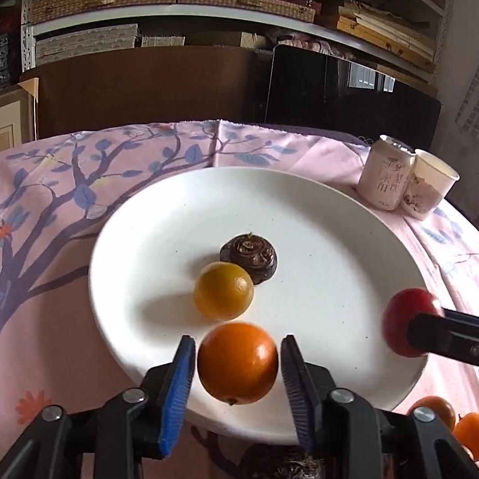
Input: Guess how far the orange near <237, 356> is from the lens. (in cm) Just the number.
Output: 9.9
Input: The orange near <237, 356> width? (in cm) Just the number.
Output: 3.1
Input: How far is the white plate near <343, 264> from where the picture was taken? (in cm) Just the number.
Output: 23.6
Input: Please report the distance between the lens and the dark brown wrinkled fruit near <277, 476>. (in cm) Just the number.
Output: 10.0
